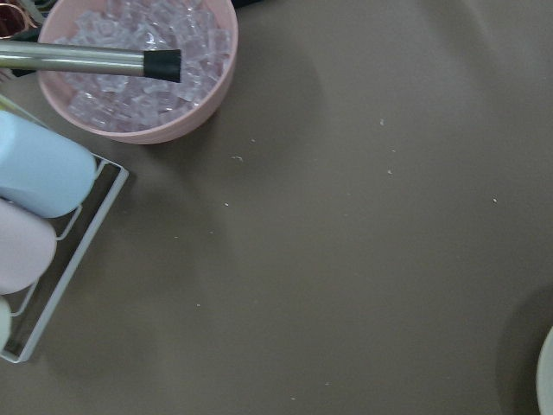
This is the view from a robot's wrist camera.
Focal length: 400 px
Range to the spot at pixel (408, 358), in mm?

Around 398 millimetres.

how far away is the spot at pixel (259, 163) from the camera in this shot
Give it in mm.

Looks like 453 millimetres.

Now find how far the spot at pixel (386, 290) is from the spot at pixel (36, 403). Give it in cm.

Close to 37.7 centimetres.

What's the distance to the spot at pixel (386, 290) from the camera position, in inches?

Roughly 16.3 inches.

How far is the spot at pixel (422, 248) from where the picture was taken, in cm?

Roughly 42.1 centimetres from the viewpoint.

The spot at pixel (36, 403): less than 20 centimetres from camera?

nope

